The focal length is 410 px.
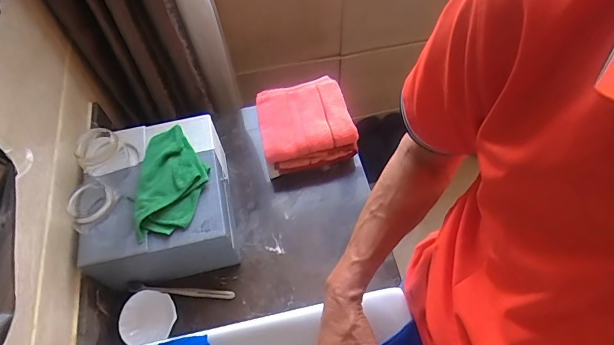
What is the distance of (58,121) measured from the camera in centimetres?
71.4

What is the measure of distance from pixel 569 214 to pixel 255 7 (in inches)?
34.56

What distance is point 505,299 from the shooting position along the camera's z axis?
0.345 metres

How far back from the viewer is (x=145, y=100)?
0.928m

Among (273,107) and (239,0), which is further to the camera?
(239,0)

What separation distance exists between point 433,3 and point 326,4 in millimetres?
315

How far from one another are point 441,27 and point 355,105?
1.000 meters

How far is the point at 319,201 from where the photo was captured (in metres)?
0.821

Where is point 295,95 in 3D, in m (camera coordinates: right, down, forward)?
(-0.024, -0.158, 0.840)

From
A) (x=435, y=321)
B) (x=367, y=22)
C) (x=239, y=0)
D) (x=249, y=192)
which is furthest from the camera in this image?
(x=367, y=22)

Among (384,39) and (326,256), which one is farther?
(384,39)

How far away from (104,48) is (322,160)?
1.569 feet

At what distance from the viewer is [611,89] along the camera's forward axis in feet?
0.638

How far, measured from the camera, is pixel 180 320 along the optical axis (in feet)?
2.244

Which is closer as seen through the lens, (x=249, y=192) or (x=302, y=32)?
(x=249, y=192)

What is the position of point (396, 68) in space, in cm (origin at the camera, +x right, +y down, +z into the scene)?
(27.6, -32.3, 126.8)

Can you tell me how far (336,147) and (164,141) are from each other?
12.53 inches

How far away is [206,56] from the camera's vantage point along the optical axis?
1.003 metres

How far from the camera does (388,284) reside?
729 millimetres

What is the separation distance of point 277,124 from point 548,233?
599 millimetres

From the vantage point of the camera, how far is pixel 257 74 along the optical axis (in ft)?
3.821

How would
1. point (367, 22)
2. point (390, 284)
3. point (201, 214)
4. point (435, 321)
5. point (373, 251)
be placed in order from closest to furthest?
1. point (435, 321)
2. point (373, 251)
3. point (201, 214)
4. point (390, 284)
5. point (367, 22)

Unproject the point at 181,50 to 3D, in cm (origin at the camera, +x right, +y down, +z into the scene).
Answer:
(-27.4, -26.5, 89.3)
